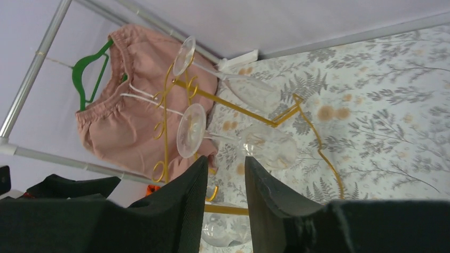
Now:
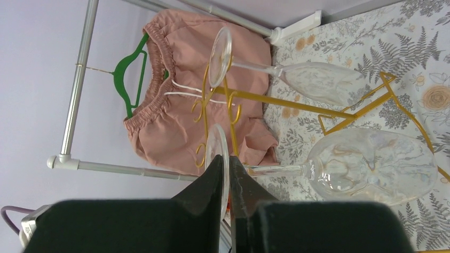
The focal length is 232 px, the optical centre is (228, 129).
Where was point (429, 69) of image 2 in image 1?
[321, 95]
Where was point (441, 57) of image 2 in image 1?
[328, 88]
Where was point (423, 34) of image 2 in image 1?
[319, 73]
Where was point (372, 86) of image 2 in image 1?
[289, 105]
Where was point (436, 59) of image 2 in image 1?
[325, 89]
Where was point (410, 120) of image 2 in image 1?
[310, 129]
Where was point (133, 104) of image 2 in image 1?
[88, 99]
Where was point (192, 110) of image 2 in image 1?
[144, 113]
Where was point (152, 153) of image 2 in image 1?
[100, 147]
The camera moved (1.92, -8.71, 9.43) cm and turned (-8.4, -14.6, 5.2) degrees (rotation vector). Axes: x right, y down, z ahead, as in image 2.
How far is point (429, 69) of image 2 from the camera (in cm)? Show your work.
Match in image 1: (321, 95)
Lens distortion: small
Without the rotation = (321, 95) rotated by (8.4, 14.6, -5.2) degrees = (399, 38)
Parallax in y = 38 - 69 = -31 px
Pixels from centre = 38 - 129 = -91 px
Depth = (focal length × move down - pixels from centre × move ahead) / parallax = (232 × (-8.71) - (-91) × 9.43) / (-31) = (-2020.72 - (-858.13)) / (-31) = -1162.59 / (-31) = 37.5 cm
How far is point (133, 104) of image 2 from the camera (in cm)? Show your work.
Match in image 1: (88, 99)
Lens distortion: small
Without the rotation = (88, 99) rotated by (8.4, 14.6, -5.2) degrees = (154, 78)
Parallax in y = 78 - 104 = -26 px
Pixels from centre = 78 - 129 = -51 px
Depth = (focal length × move down - pixels from centre × move ahead) / parallax = (232 × (-8.71) - (-51) × 9.43) / (-26) = (-2020.72 - (-480.93)) / (-26) = -1539.79 / (-26) = 59.2 cm
